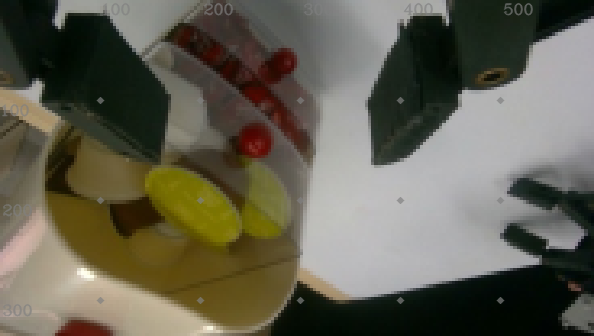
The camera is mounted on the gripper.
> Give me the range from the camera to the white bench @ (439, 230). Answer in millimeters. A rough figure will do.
399 mm
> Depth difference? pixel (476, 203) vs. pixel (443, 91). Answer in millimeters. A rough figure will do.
288 mm
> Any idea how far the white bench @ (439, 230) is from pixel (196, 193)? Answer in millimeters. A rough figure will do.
354 mm
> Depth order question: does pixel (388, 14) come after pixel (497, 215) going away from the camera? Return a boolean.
false
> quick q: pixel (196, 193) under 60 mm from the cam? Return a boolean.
false
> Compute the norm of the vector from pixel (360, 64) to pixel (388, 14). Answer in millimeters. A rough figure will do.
43 mm
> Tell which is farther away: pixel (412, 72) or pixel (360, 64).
pixel (360, 64)
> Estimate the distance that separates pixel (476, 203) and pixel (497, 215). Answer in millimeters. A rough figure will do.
35 mm
